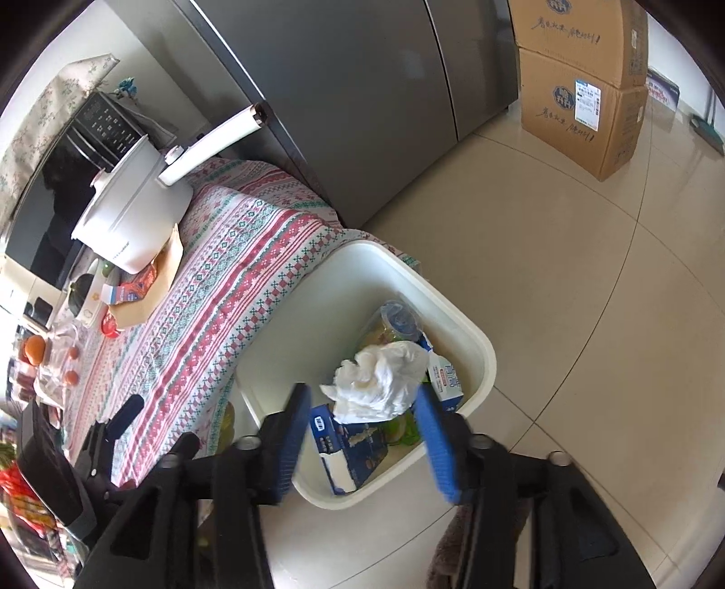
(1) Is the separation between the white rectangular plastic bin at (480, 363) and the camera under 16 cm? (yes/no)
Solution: No.
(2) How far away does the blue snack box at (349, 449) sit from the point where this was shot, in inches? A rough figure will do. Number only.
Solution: 10
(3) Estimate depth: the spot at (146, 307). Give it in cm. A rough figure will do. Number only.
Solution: 35
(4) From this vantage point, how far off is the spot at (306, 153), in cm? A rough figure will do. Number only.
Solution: 40
